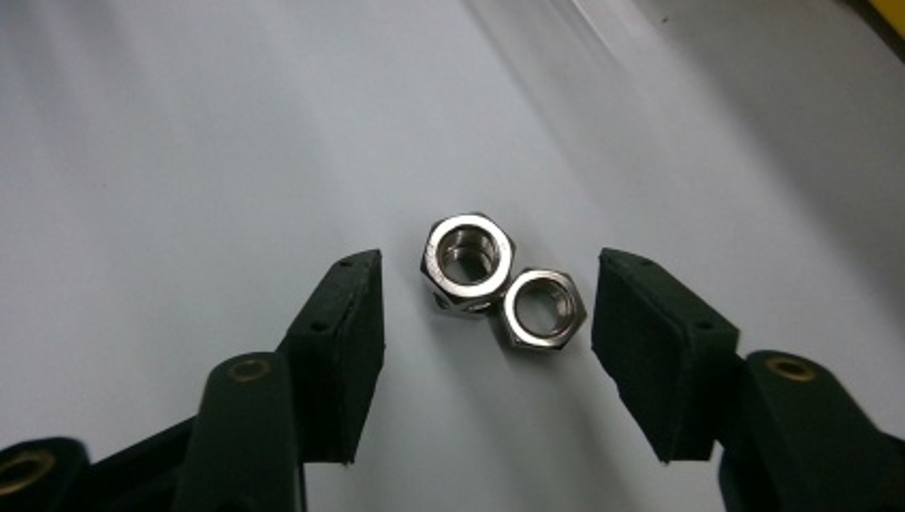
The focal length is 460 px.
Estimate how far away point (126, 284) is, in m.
0.131
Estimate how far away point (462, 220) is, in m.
0.112
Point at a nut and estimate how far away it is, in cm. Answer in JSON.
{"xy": [470, 250], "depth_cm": 12.8}
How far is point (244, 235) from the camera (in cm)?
13.6
